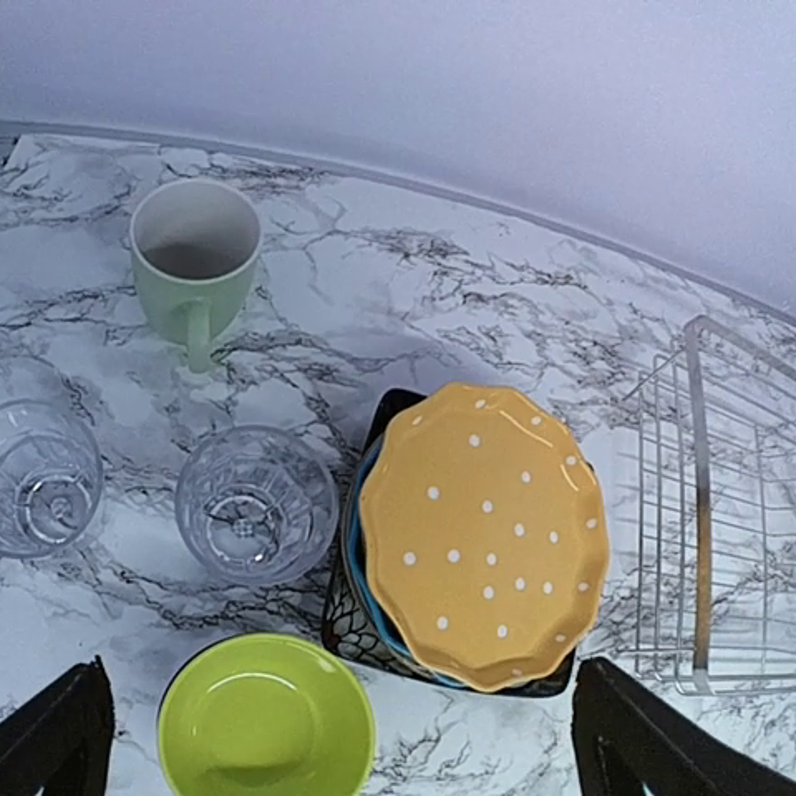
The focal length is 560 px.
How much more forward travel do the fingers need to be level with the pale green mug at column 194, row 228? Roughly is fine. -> Roughly 0.30 metres ahead of the tips.
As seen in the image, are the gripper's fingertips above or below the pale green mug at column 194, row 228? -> The gripper's fingertips appear below the pale green mug at column 194, row 228 in the image.
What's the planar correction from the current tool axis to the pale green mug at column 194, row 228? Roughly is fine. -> In the gripper's own frame, pointing the fingers straight at the pale green mug at column 194, row 228 calls for a shift of 0.10 metres left and 0.05 metres up.
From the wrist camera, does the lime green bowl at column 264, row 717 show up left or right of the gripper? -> Confirmed: left.
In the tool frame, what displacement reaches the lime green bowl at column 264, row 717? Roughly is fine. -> You'd move 0.04 metres left, 0.19 metres down and 0.12 metres forward.
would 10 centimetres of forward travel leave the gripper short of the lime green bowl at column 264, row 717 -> Yes.
